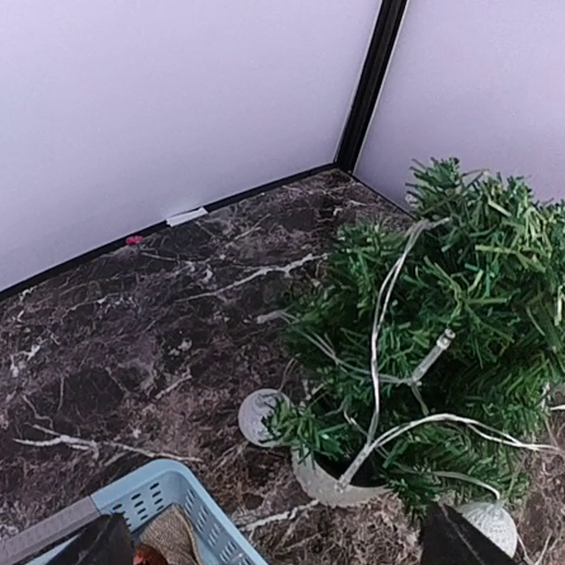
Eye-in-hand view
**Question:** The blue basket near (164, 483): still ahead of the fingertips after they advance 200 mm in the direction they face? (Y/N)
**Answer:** N

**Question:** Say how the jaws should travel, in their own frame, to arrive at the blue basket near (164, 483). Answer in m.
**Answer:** left by 0.073; down by 0.134; forward by 0.139

